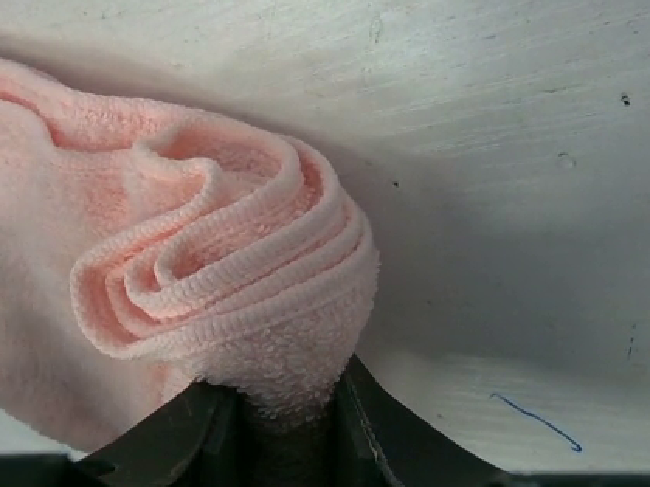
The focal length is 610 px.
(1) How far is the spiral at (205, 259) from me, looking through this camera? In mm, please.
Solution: 115 mm
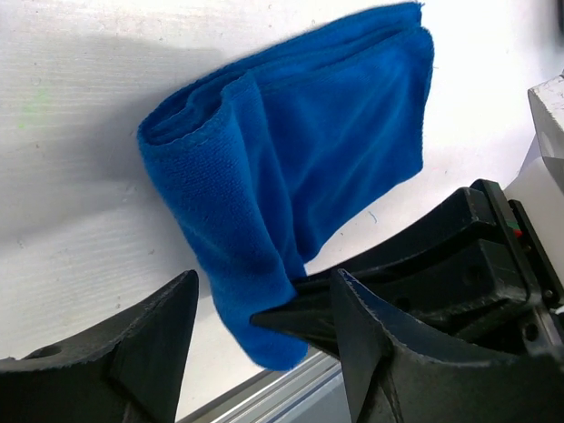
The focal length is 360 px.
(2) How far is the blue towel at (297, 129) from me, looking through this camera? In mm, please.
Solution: 210 mm
